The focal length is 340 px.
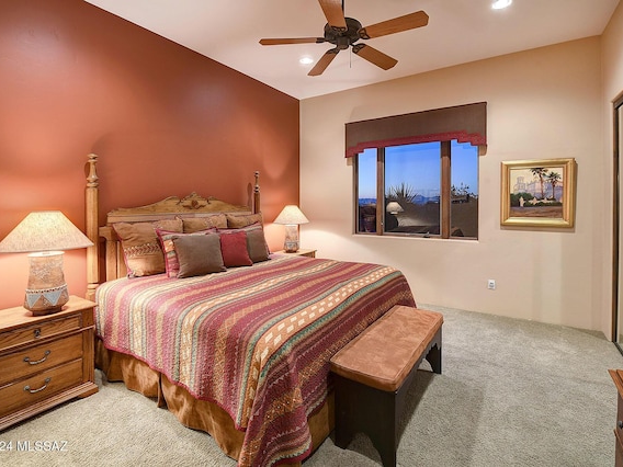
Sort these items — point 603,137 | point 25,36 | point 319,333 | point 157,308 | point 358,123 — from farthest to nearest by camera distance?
1. point 358,123
2. point 603,137
3. point 25,36
4. point 157,308
5. point 319,333

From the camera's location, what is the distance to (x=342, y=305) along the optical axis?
210 centimetres

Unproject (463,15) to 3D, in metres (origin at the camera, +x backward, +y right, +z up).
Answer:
(-2.94, 1.36, 1.94)

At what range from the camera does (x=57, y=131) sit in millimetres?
2719

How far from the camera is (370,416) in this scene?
5.57 feet

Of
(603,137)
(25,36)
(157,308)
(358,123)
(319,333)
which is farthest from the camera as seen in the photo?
(358,123)

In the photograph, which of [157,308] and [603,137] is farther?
[603,137]

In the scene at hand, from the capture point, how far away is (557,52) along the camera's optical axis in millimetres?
3429

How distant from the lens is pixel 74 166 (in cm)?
282

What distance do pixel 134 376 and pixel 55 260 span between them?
959mm

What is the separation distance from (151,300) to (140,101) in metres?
2.07

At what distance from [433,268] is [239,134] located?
304cm

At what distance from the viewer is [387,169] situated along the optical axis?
4.77 meters

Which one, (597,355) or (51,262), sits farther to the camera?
(597,355)

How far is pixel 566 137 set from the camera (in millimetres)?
3437

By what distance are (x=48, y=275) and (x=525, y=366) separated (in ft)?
11.8

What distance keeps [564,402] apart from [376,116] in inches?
149

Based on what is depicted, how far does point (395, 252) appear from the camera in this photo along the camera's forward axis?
4.60m

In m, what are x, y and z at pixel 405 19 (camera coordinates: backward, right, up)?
(-2.27, 0.64, 1.47)

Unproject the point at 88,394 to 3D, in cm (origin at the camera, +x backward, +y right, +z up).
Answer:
(-238, -154, -111)

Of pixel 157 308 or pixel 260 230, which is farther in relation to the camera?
pixel 260 230

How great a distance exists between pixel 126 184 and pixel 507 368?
12.1 feet

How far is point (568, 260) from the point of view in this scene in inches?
137
